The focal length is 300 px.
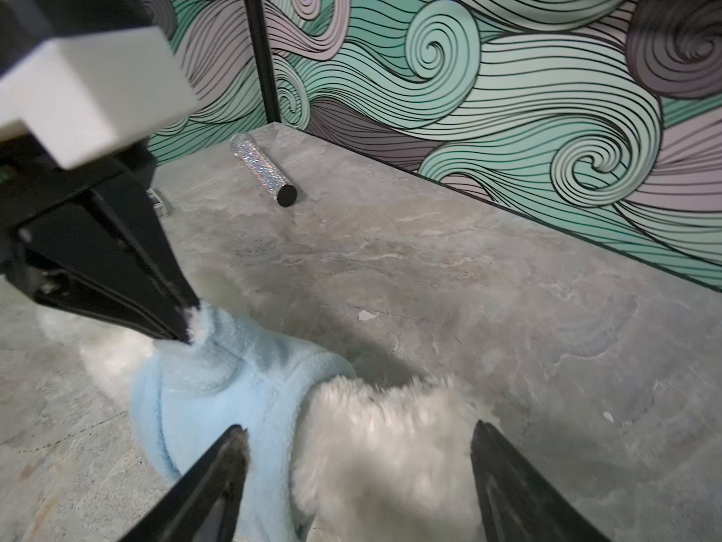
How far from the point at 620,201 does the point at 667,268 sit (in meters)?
0.11

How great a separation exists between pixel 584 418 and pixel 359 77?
62.8cm

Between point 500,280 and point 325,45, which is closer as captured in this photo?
point 500,280

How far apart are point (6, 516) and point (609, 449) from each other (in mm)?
488

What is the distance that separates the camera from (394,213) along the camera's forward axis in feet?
1.65

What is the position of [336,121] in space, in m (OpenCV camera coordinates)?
(-0.055, -0.324, 0.699)

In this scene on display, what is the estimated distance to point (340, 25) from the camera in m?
0.58

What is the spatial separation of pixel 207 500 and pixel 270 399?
74mm

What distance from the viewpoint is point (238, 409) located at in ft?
0.48

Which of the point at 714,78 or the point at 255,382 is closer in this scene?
the point at 255,382

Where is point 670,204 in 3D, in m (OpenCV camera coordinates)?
(0.416, -0.084, 0.413)

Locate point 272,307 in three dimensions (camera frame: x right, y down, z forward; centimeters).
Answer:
(-10.7, 4.2, 37.0)

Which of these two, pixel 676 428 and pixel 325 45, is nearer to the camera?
pixel 676 428

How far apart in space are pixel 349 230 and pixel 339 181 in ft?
0.47

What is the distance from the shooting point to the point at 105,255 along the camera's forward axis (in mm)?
121

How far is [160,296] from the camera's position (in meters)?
0.14

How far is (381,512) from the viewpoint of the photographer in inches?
4.94

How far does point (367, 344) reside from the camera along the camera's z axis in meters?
0.34

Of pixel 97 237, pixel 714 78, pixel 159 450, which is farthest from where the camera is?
pixel 714 78

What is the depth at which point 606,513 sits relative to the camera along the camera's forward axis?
0.24 metres

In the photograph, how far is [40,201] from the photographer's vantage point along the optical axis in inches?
4.25

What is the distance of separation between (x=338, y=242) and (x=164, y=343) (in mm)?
324

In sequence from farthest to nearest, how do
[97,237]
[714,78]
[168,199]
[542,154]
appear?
[168,199], [542,154], [714,78], [97,237]
